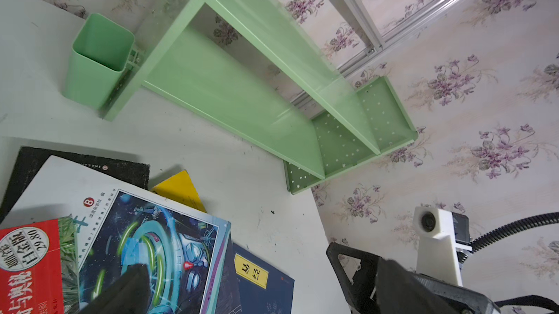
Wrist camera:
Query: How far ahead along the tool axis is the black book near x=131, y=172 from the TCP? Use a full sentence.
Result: Along the tool axis, the black book near x=131, y=172 sits beyond the tool tip by 232 millimetres.
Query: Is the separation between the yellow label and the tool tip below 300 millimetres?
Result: no
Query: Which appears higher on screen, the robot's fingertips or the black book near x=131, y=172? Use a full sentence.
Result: In the image, the black book near x=131, y=172 appears higher than the robot's fingertips.
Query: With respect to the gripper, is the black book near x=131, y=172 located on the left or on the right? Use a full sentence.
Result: Aligning the TCP with the black book near x=131, y=172 requires a shift to the left.
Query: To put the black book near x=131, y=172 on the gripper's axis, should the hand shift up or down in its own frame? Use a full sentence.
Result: For pointing at the black book near x=131, y=172, the required vertical shift in the gripper frame is down.
